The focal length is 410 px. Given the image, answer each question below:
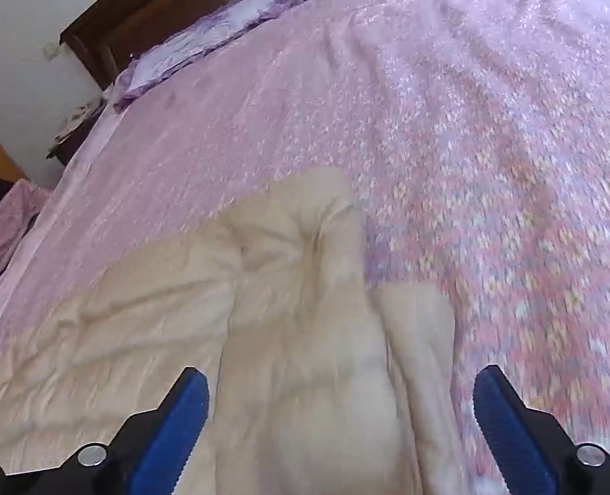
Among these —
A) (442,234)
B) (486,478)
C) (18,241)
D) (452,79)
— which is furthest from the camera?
(18,241)

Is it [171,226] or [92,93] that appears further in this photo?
[92,93]

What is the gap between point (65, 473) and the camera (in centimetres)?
6.2

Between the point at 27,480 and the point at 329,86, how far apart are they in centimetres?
54.1

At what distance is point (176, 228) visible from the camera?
0.46m

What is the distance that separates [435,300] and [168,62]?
4.914 feet

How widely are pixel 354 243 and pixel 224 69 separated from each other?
843mm

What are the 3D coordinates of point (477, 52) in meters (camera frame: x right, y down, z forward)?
(0.196, -0.233, 0.407)

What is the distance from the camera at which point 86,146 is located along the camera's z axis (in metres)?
1.19

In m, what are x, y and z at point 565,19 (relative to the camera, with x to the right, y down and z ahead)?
(0.334, -0.312, 0.392)

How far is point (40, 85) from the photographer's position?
69.87 inches

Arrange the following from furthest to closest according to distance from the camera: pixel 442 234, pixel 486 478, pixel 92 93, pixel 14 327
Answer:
pixel 92 93, pixel 14 327, pixel 442 234, pixel 486 478

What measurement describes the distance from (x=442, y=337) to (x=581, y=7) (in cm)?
55.1

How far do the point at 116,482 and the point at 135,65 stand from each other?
185.9 centimetres

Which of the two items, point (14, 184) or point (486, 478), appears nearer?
point (486, 478)

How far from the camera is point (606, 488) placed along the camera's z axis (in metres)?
0.05

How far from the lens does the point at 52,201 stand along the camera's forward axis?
99.5 cm

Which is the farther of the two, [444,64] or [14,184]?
[14,184]

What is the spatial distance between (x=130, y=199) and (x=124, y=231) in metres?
0.10

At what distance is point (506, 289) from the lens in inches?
7.88

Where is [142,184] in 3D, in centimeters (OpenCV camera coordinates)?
(-26.5, -10.5, 62.0)

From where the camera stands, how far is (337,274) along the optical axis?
0.689ft

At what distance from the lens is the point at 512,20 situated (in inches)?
17.54
